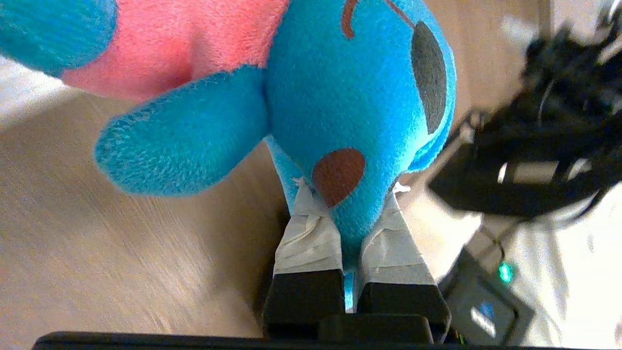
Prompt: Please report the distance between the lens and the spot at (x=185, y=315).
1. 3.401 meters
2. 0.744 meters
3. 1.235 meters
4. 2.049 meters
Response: 2.

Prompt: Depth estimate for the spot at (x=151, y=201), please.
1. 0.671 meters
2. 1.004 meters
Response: 1.

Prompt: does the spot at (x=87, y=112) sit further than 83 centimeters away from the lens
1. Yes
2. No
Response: 2.

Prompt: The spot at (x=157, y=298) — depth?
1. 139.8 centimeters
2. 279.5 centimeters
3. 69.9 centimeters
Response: 3.

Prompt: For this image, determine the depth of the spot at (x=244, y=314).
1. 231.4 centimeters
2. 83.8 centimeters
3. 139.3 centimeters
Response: 2.

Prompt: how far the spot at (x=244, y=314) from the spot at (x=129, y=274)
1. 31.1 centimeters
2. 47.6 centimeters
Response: 1.

